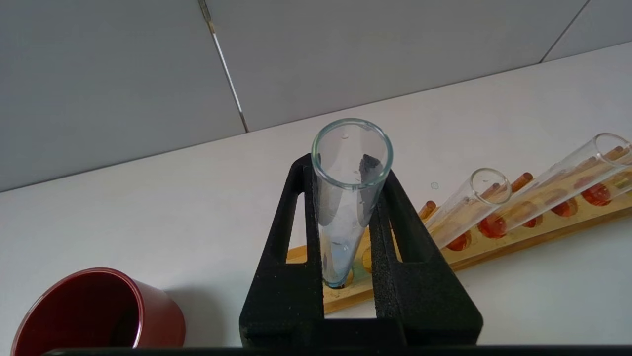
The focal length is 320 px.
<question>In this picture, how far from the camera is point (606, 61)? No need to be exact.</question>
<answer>0.43 metres</answer>
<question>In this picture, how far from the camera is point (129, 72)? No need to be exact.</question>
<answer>0.28 metres</answer>
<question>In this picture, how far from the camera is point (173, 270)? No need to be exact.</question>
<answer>0.32 metres</answer>
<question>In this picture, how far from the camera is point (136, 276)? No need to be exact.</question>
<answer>0.32 metres</answer>
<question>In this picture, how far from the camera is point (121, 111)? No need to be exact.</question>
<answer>0.31 metres</answer>
